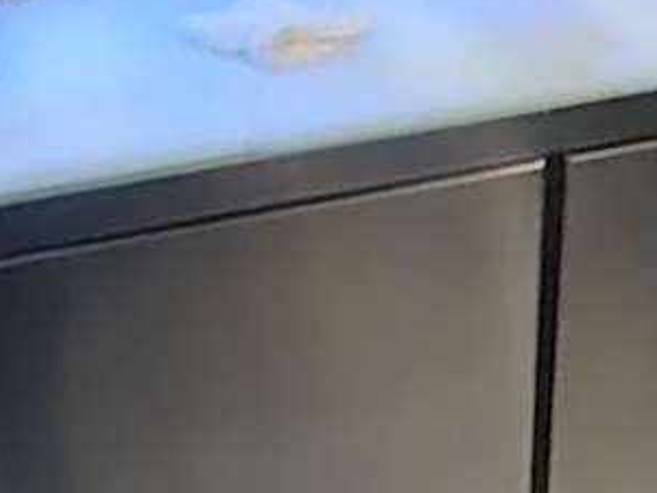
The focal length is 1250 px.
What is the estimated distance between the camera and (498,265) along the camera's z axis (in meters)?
1.513

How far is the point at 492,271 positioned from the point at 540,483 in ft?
1.013

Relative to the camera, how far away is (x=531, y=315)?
151.7 centimetres

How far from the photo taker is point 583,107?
124.7 centimetres

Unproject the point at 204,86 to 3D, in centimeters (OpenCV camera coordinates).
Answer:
(-13.0, -16.9, 134.1)

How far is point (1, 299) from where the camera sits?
154.7cm

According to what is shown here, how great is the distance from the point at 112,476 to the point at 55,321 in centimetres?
20.8

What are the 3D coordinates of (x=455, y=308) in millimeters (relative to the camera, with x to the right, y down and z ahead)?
(163, 80, 1601)

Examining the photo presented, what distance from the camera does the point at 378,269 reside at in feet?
5.473

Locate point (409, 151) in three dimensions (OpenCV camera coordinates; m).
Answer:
(0.080, -0.093, 1.233)

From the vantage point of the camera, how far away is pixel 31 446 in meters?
1.520

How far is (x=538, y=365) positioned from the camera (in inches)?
60.57

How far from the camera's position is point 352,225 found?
167.8 cm

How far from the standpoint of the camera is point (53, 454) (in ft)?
5.061

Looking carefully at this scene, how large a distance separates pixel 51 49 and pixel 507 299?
60.5 centimetres
